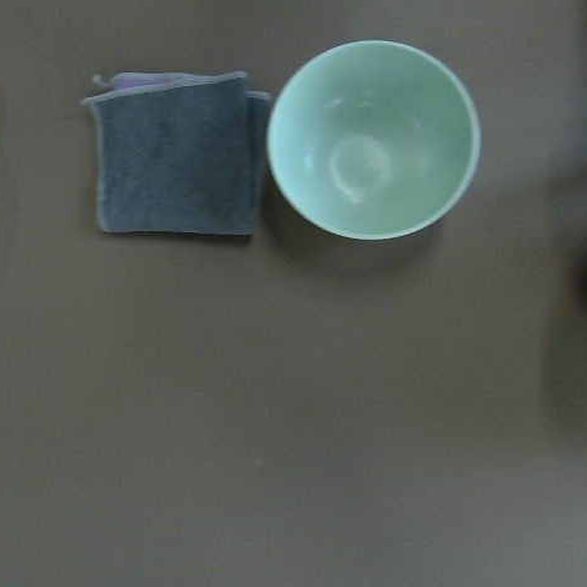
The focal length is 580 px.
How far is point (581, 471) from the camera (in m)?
0.39
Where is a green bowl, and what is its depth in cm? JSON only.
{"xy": [374, 139], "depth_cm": 42.5}
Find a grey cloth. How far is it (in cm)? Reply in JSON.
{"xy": [176, 154], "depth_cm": 44.8}
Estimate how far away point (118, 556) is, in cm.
43.2
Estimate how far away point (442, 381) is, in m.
0.41
